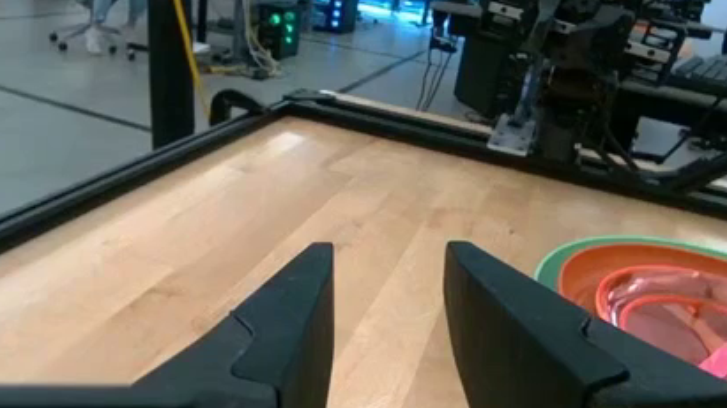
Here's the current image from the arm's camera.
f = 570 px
closer to camera (point (73,36) vs point (176,186)) - Point (176,186)
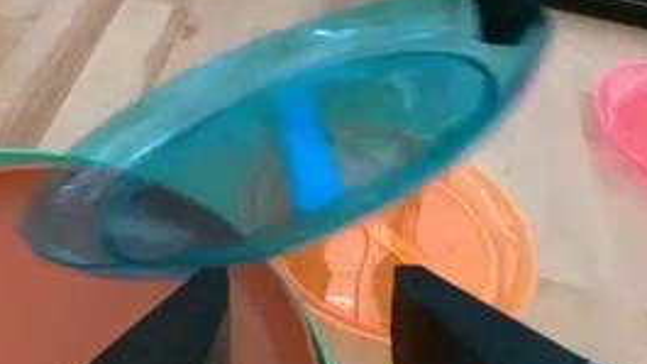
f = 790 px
closer to camera (point (3,74) vs point (240,316)) - Point (240,316)
